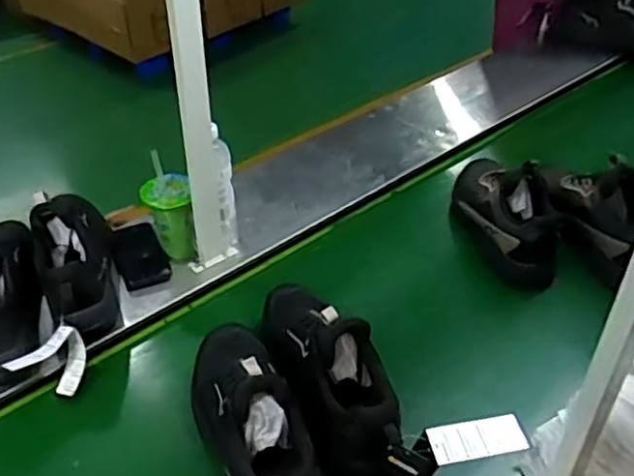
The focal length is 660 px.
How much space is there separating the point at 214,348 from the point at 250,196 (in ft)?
1.423

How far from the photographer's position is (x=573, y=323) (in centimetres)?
102.5

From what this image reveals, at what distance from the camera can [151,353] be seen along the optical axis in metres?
1.012

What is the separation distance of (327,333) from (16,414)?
1.497 ft

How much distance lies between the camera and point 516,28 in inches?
75.47

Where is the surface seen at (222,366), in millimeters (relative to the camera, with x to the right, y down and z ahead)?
(-126, 171, 872)

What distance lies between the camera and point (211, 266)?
112.6cm

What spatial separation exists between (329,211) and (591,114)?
851mm

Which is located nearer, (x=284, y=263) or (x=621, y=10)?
(x=284, y=263)

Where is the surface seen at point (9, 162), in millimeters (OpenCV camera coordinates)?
(-1262, -312, 2670)

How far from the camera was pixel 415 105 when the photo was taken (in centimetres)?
154.7

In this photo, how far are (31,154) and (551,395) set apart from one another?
2371mm

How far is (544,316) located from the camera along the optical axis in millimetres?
1042

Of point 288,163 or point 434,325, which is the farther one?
point 288,163

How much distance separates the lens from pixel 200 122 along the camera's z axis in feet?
3.226

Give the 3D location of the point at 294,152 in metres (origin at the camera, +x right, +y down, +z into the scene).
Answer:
(-0.047, -0.176, 1.374)

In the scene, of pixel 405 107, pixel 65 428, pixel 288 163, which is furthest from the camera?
pixel 405 107

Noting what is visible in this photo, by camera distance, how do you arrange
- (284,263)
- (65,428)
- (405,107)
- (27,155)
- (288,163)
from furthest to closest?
1. (27,155)
2. (405,107)
3. (288,163)
4. (284,263)
5. (65,428)

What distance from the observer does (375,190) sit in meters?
1.327

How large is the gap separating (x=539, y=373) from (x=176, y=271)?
592 millimetres

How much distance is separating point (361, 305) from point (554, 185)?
1.457 ft

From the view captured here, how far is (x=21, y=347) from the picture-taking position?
0.942 metres

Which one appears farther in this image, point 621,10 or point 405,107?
point 621,10
